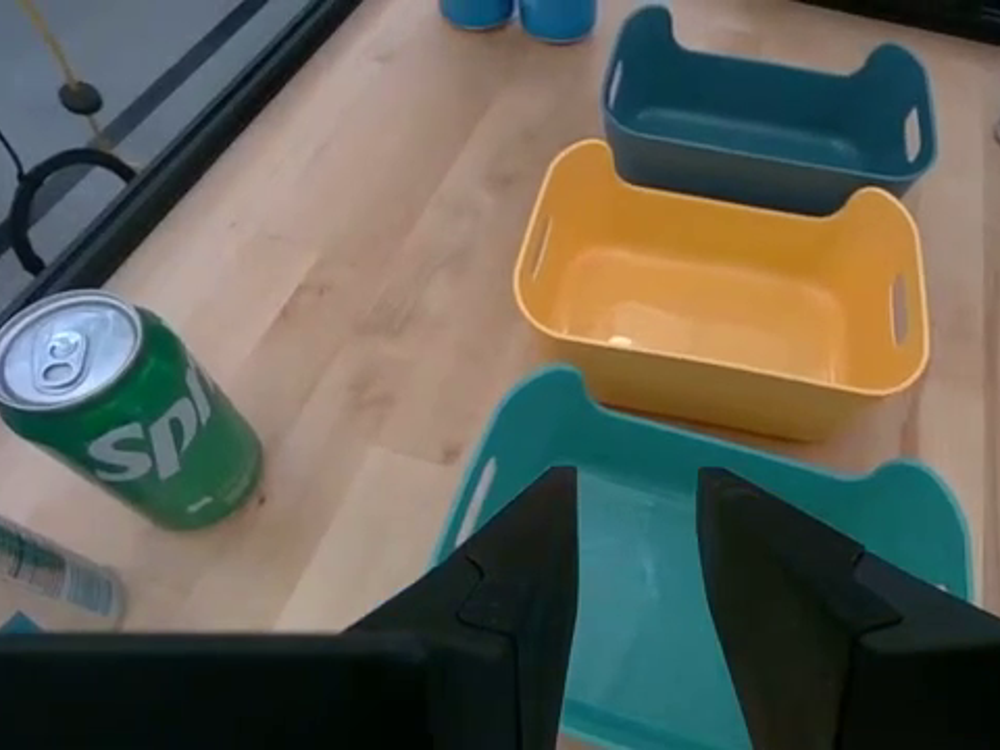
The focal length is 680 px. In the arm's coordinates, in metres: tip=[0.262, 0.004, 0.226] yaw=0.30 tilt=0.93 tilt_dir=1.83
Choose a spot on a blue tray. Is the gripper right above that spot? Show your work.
Blue tray: pixel (648, 673)
Where the gripper would land: (578, 709)
Gap right in the image ≈ 0.033 m
Gap up in the image ≈ 0.015 m
Image right, in the arm's axes = (cos(yaw), sin(yaw)) = (cos(0.30), sin(0.30)) = (0.955, 0.296)
Image up, in the arm's axes = (-sin(yaw), cos(yaw)) = (-0.296, 0.955)
Move = gap right · image right + gap up · image up = 0.033 · (0.955, 0.296) + 0.015 · (-0.296, 0.955) = (0.027, 0.024) m
New position = tip + move = (0.262, 0.004) + (0.027, 0.024) = (0.289, 0.028) m
Length of the move = √(0.027² + 0.024²) = 0.036 m
Lined up (within 0.02 m)? 0.036 ≥ 0.02, so no
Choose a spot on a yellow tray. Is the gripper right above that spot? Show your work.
Yellow tray: pixel (736, 315)
Where the gripper would land: (578, 709)
Gap right in the image ≈ 0.098 m
Gap up in the image ≈ 0.229 m
Image right, in the arm's axes = (cos(yaw), sin(yaw)) = (cos(0.30), sin(0.30)) = (0.955, 0.296)
Image up, in the arm's axes = (-sin(yaw), cos(yaw)) = (-0.296, 0.955)
Move = gap right · image right + gap up · image up = 0.098 · (0.955, 0.296) + 0.229 · (-0.296, 0.955) = (0.026, 0.248) m
New position = tip + move = (0.262, 0.004) + (0.026, 0.248) = (0.288, 0.252) m
Length of the move = √(0.026² + 0.248²) = 0.249 m
Lined up (within 0.02 m)? 0.249 ≥ 0.02, so no
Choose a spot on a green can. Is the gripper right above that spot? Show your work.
Green can: pixel (103, 388)
Where the gripper would land: (578, 709)
Gap right in the image ≈ -0.184 m
Gap up in the image ≈ 0.089 m
Image right, in the arm's axes = (cos(yaw), sin(yaw)) = (cos(0.30), sin(0.30)) = (0.955, 0.296)
Image up, in the arm's axes = (-sin(yaw), cos(yaw)) = (-0.296, 0.955)
Move = gap right · image right + gap up · image up = -0.184 · (0.955, 0.296) + 0.089 · (-0.296, 0.955) = (-0.202, 0.031) m
New position = tip + move = (0.262, 0.004) + (-0.202, 0.031) = (0.060, 0.035) m
Length of the move = √((-0.202)² + 0.031²) = 0.204 m
Lined up (within 0.02 m)? 0.204 ≥ 0.02, so no
